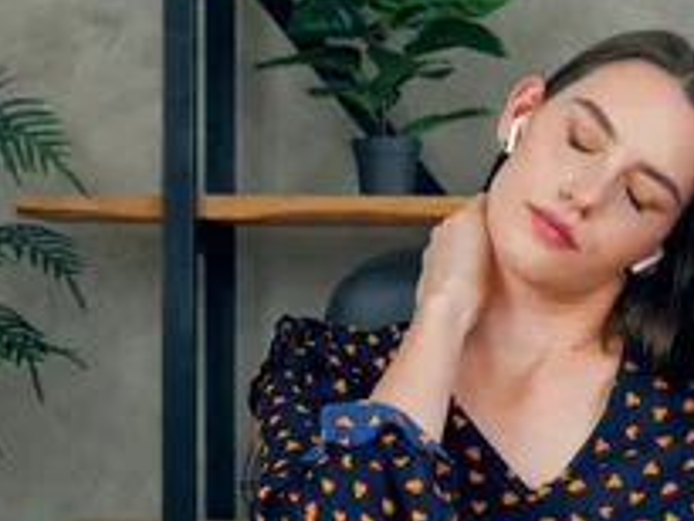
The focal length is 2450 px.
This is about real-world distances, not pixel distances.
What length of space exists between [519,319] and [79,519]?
170cm

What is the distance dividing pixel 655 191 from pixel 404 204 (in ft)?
4.11

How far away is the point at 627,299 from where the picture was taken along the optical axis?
2.20 meters

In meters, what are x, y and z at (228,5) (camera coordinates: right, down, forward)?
(-0.17, -0.37, 3.63)

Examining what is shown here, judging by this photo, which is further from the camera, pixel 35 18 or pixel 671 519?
pixel 35 18

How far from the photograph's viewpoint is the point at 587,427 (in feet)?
7.06

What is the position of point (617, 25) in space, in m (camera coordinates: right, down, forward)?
(0.41, -0.35, 3.68)

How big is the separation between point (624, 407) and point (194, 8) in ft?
4.38

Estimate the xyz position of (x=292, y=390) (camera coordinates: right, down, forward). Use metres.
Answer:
(-0.05, 0.11, 2.14)

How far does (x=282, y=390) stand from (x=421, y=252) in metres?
0.36

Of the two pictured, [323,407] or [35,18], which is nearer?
[323,407]

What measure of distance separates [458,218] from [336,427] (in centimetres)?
24

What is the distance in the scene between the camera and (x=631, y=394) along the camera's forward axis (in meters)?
2.16

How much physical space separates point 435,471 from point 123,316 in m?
1.81

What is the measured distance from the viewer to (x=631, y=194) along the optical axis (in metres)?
2.03

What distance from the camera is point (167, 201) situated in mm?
3284

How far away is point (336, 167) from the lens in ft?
12.2

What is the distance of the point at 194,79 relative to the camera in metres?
3.28

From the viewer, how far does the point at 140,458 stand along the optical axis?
12.3ft

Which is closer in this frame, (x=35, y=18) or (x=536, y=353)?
(x=536, y=353)

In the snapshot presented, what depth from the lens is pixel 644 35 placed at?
84.4 inches
